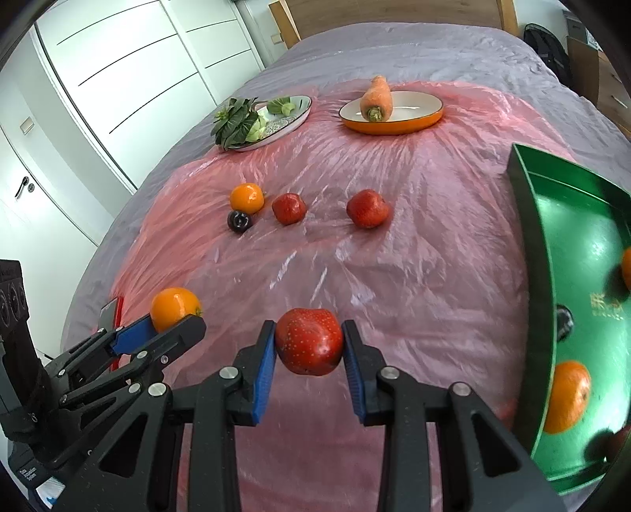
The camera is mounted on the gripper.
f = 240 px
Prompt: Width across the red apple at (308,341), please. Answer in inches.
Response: 1.2in.

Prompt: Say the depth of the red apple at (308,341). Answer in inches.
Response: 3.8in.

